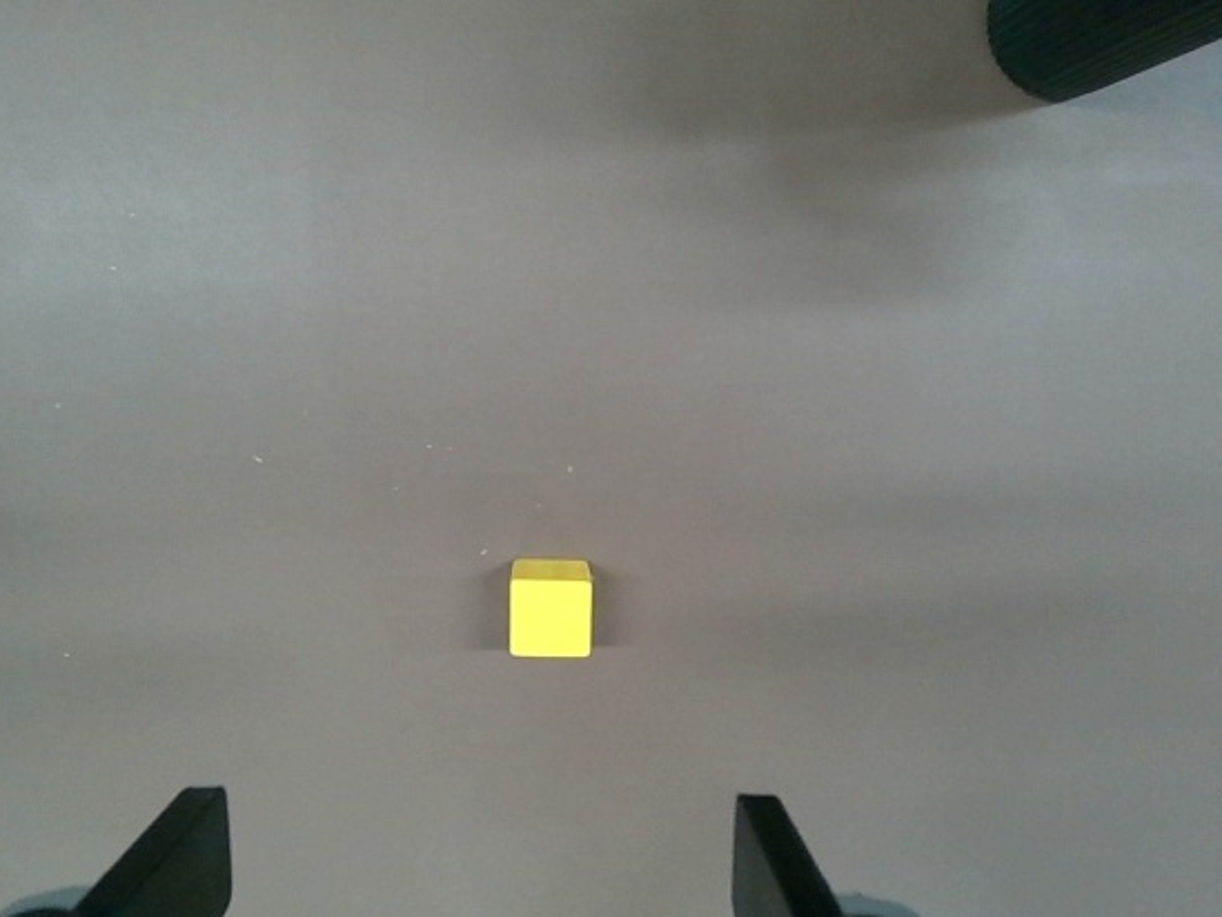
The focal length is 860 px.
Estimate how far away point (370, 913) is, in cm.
62.5
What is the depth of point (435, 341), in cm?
53.7
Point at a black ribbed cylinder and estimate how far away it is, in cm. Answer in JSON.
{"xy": [1071, 30], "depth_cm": 42.4}
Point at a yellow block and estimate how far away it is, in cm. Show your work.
Location: (553, 593)
Edge pixels: (550, 559), (550, 657)
Size in the image = 657 - 559 = 98 px
True size: about 6.2 cm
Distance from the camera = focal length * true size / size in the image = 860 * 6.2 / 98 = 54.4 cm
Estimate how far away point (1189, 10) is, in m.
0.37
